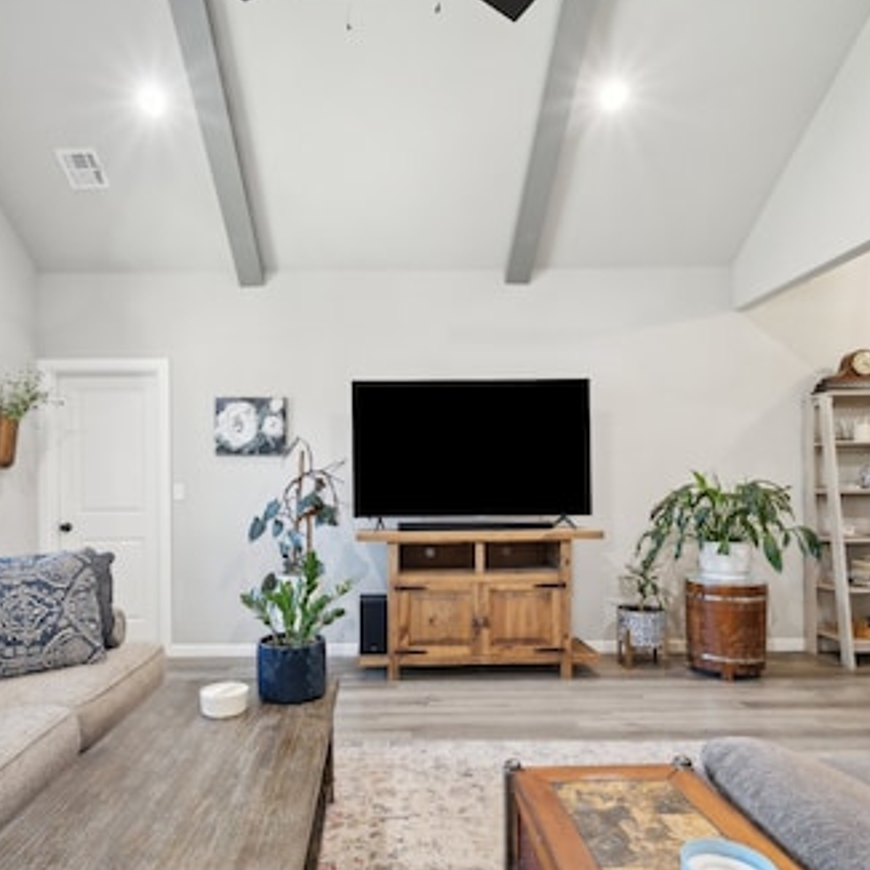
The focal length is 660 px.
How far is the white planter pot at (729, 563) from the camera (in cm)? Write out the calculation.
Opposite edges: (697, 561), (754, 561)
True size ≈ 33.7 cm
Size in the image = 754 - 697 = 57 px
Depth = focal length × true size / size in the image = 660 × 33.7 / 57 = 390.2 cm
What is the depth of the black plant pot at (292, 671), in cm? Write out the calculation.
Opposite edges: (256, 671), (328, 671)
True size ≈ 22.5 cm
Size in the image = 328 - 256 = 72 px
Depth = focal length × true size / size in the image = 660 × 22.5 / 72 = 206.2 cm
